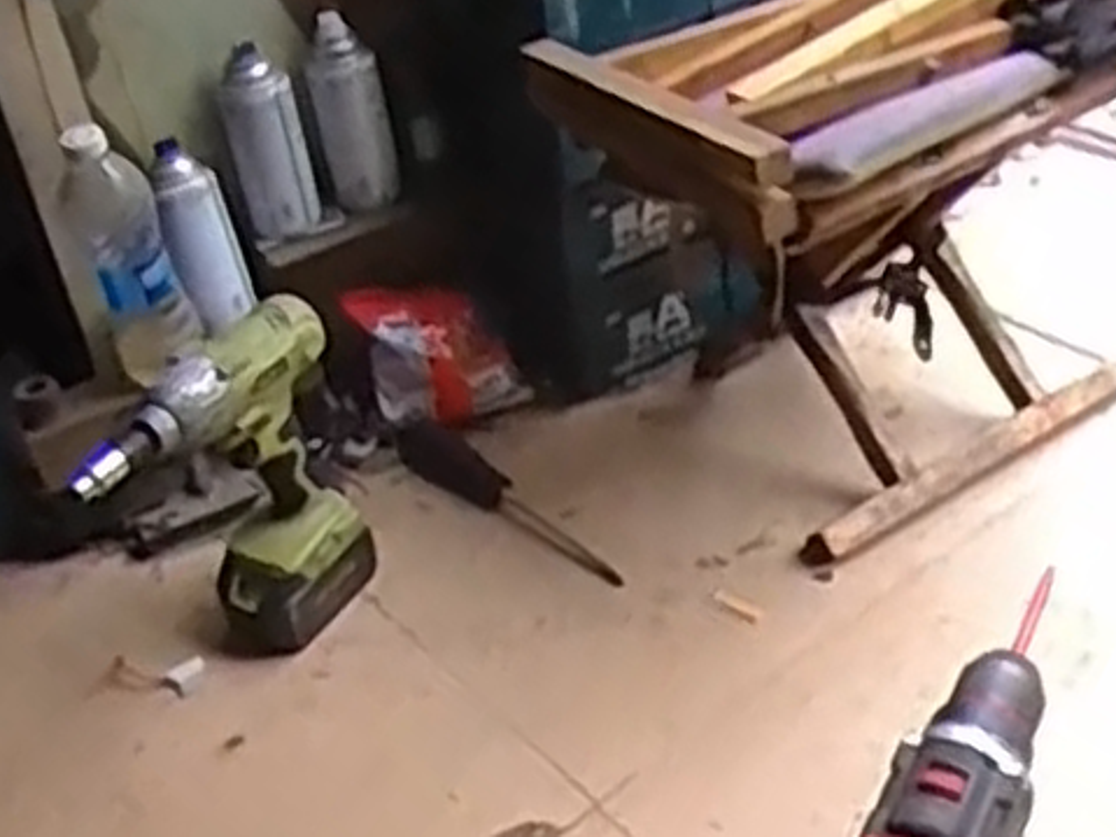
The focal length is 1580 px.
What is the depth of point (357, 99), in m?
1.313
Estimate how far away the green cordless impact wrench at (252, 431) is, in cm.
114.5
